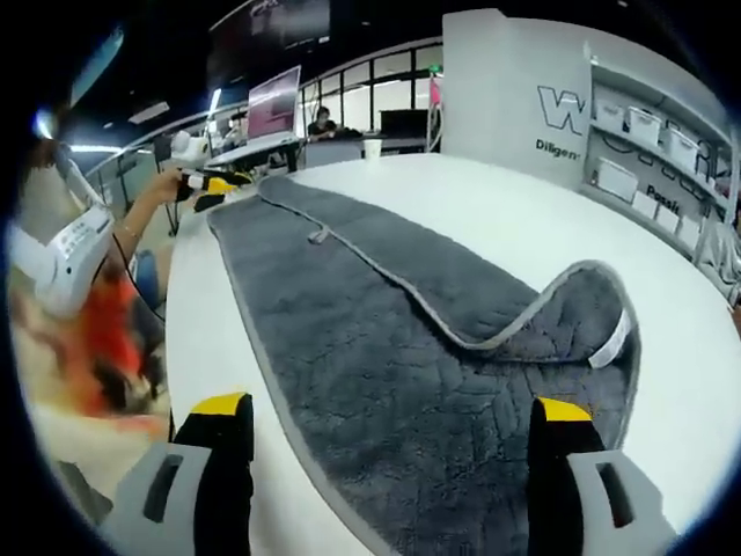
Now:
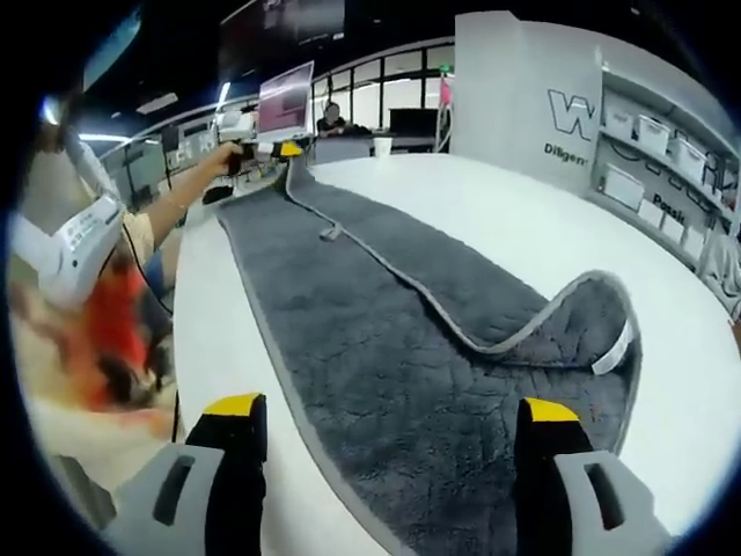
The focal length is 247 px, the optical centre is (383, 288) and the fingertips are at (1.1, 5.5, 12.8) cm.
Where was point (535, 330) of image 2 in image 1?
[525, 324]
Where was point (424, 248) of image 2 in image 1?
[411, 246]
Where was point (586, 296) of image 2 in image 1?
[578, 287]
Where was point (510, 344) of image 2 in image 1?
[499, 340]
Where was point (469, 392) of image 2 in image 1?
[459, 390]
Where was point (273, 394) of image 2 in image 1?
[260, 396]
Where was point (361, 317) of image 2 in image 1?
[347, 318]
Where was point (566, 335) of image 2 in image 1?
[559, 328]
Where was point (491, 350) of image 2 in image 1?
[480, 346]
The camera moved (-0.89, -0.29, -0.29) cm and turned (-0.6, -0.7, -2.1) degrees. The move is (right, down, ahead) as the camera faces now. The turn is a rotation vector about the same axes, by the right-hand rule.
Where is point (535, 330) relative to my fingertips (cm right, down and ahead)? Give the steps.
In image 1: (525, 324)
Lens distortion: too large to triangulate
Depth ≈ 13.6 cm
Right of the camera ≈ 9.8 cm
Down from the camera ≈ 2.7 cm
From the fingertips = (right, down, depth) − fingertips = (9.8, 2.7, 13.6) − (1.1, 5.5, 12.8) = (8.7, -2.8, 0.8) cm
Between the fingers? no
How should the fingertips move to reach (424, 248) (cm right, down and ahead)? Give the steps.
In image 1: (411, 246)
Lens distortion: small
With the camera's turn undone = (411, 246) rotated by (0.6, 0.7, 2.1) degrees = (416, 244)
Disparity in x = 416 − 424 = -8 px, too small to triangulate
Depth ≈ 28.0 cm
Right of the camera ≈ 4.7 cm
Down from the camera ≈ -4.7 cm
From the fingertips = (right, down, depth) − fingertips = (4.7, -4.7, 28.0) − (1.1, 5.5, 12.8) = (3.6, -10.2, 15.2) cm
Between the fingers? no
